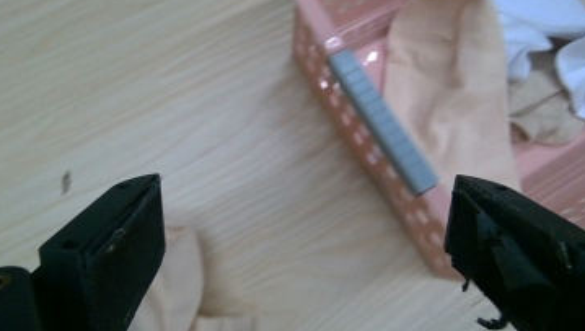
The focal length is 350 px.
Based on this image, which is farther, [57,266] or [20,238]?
[20,238]

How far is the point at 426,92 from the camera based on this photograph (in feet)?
0.827

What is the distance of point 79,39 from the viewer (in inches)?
10.27

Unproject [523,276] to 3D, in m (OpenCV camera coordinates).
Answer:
(0.044, 0.021, 0.068)

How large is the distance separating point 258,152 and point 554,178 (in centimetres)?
20.8

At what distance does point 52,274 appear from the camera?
6.0 centimetres

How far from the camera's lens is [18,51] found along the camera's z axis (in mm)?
255

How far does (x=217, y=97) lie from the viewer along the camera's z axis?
256mm

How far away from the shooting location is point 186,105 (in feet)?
0.829

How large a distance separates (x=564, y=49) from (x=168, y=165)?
0.276 m

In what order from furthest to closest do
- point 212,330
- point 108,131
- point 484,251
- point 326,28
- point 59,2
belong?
point 59,2 > point 108,131 > point 212,330 > point 326,28 > point 484,251

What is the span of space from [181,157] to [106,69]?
0.090 m

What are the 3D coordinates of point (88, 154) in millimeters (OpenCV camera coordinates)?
(-141, -8, 237)

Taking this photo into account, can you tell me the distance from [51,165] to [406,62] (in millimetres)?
260

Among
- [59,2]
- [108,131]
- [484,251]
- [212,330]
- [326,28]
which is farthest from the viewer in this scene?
[59,2]

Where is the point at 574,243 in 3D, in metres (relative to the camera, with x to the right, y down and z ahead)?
(0.049, 0.014, 0.063)

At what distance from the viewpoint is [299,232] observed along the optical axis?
0.766ft

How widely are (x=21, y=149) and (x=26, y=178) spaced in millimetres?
22

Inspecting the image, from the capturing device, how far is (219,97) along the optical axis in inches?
10.08

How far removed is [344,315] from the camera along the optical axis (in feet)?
0.727

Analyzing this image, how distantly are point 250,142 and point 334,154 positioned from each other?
6.0cm

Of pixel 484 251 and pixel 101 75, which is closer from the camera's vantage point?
pixel 484 251

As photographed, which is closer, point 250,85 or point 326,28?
point 326,28
